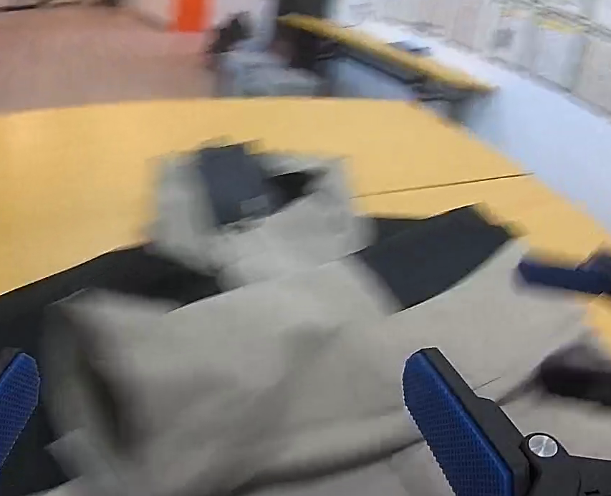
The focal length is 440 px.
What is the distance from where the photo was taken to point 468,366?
0.344m

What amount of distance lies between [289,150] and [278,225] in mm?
250

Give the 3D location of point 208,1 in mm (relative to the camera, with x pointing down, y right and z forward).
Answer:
(-2725, -981, 4238)

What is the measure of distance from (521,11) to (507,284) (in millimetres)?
1837

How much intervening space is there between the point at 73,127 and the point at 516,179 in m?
0.829

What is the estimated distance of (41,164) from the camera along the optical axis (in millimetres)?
482

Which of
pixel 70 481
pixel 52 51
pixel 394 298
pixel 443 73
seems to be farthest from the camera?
pixel 52 51

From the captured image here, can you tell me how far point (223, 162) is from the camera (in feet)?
1.525

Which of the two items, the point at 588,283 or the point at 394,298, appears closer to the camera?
the point at 588,283

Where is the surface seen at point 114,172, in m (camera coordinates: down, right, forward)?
(-0.094, -0.235, 0.504)

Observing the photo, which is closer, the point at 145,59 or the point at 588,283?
the point at 588,283

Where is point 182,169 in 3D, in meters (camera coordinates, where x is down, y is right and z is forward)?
(-0.081, -0.126, 0.437)

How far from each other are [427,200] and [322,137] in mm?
224

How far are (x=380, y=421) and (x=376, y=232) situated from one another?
0.829 feet

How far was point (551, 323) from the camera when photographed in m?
0.410

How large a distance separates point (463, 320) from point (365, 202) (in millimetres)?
237

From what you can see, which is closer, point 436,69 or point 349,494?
point 349,494

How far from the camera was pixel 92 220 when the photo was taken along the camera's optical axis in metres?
0.414

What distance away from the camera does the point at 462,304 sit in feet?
1.352

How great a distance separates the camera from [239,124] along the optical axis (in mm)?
721

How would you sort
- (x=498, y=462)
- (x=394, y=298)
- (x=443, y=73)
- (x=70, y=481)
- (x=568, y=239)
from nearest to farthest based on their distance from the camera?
(x=498, y=462), (x=70, y=481), (x=394, y=298), (x=568, y=239), (x=443, y=73)

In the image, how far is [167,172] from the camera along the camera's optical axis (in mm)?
427

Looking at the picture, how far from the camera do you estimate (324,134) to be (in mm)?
762
